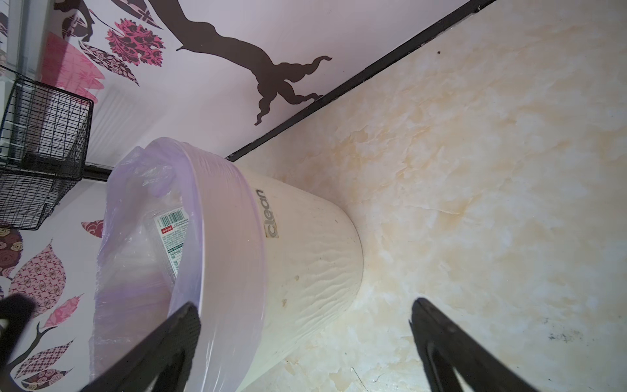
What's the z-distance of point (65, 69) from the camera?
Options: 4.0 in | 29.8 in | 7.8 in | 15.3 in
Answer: 15.3 in
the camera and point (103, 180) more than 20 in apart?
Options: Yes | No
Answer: Yes
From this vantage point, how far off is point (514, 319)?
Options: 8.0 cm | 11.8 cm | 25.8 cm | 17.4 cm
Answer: 25.8 cm
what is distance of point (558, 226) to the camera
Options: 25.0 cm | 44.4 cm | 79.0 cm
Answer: 25.0 cm
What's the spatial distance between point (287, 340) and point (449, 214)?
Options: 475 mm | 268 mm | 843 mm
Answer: 268 mm
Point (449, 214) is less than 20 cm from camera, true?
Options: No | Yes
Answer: No
